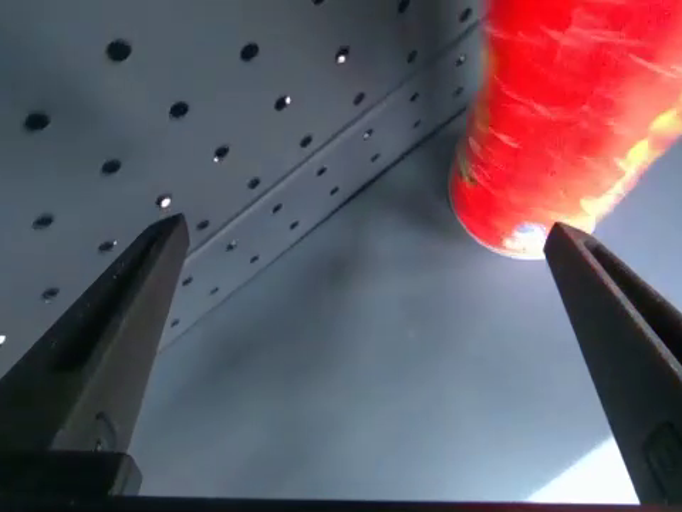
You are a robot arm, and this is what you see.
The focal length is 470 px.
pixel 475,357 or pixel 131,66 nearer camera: pixel 131,66
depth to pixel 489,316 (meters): 0.200
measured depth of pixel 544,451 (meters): 0.183
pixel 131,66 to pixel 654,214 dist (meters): 0.209
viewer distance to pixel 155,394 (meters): 0.219
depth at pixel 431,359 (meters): 0.199
